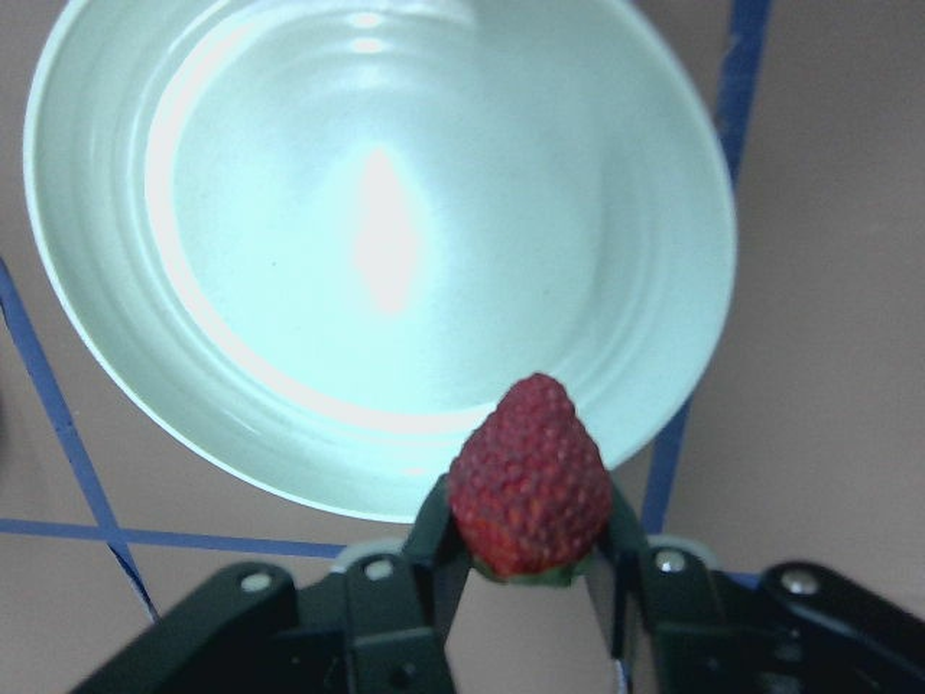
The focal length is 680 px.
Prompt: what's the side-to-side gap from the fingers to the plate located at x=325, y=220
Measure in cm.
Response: I'd say 5.9 cm to the left.

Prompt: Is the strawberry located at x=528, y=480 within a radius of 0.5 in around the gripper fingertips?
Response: no

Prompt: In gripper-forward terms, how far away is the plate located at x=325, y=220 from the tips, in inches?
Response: I'd say 2.6 in.

